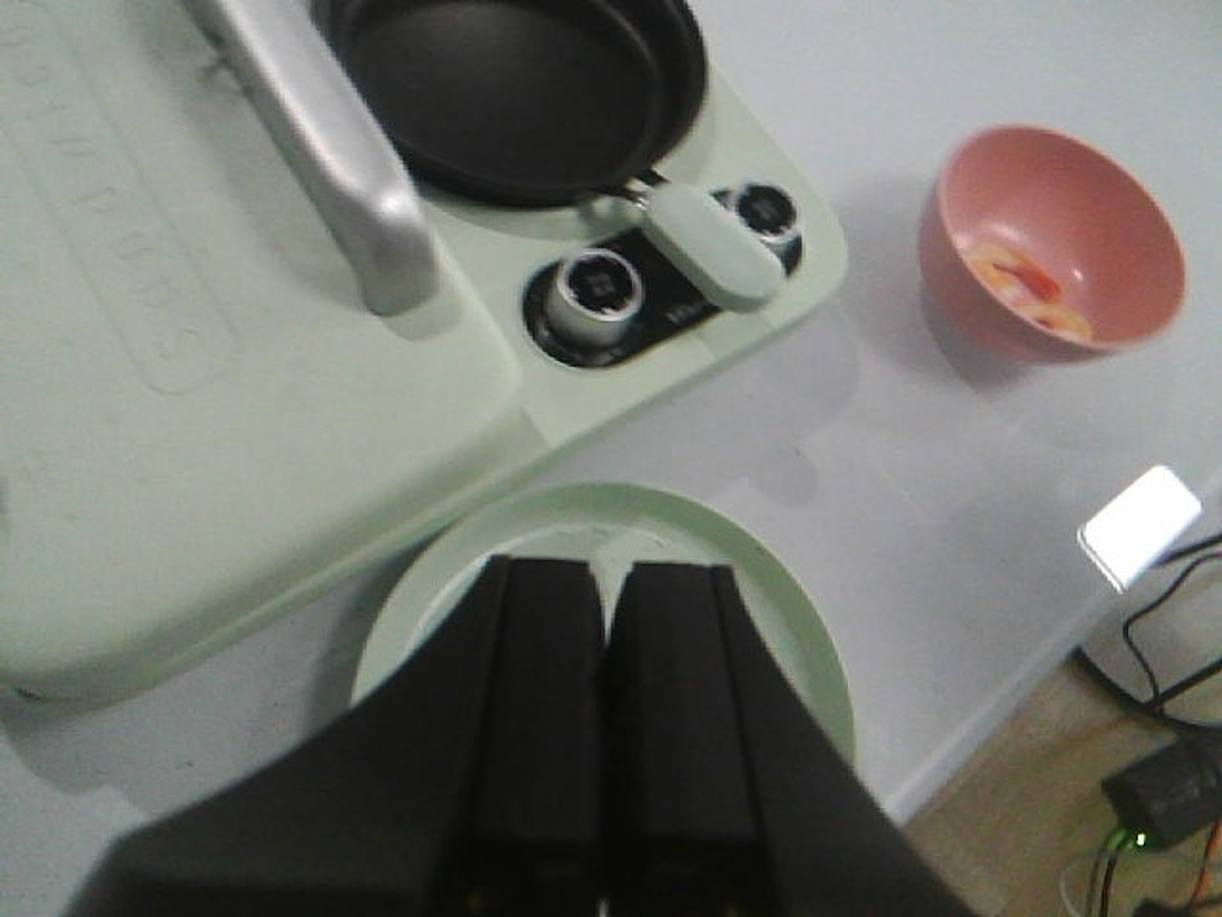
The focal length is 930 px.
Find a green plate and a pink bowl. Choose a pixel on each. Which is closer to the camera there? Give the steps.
Green plate: pixel (608, 526), depth ≈ 38.1 cm
Pink bowl: pixel (1033, 191), depth ≈ 50.4 cm
Comparison: 38.1 < 50.4
Closer: green plate
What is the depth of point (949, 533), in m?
0.429
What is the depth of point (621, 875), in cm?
7.5
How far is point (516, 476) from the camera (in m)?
0.331
